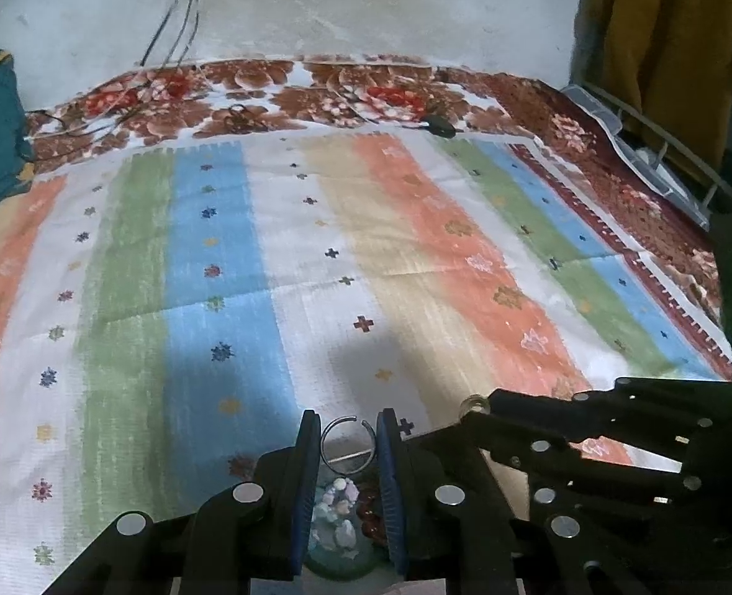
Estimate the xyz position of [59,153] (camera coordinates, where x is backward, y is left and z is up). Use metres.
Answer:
(-0.555, 0.620, 0.315)

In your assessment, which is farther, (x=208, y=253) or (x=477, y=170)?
(x=477, y=170)

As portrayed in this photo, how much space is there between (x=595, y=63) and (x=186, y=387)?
1424mm

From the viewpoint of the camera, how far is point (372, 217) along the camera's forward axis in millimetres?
511

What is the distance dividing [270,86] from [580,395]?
87.9 cm

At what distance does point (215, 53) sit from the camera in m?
0.753

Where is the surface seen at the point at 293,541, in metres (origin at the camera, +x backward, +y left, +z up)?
(-0.064, 0.014, -0.048)

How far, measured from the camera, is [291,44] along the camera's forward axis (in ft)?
2.633

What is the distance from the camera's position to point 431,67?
0.937 metres

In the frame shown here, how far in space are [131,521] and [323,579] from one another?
8.55 inches

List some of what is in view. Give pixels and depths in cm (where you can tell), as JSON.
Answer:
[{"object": "mustard garment", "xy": [663, 20]}, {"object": "thin silver open ring", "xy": [347, 425]}, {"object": "jewelry box", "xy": [341, 531], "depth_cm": 23.3}]

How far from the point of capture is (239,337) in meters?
0.351

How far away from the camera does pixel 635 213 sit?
2.395 feet

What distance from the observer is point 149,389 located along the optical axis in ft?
0.964

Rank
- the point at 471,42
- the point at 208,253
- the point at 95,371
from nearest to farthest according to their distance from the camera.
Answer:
the point at 95,371 → the point at 208,253 → the point at 471,42

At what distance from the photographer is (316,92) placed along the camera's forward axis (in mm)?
777

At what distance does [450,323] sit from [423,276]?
7.2cm

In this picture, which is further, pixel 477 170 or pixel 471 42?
pixel 471 42
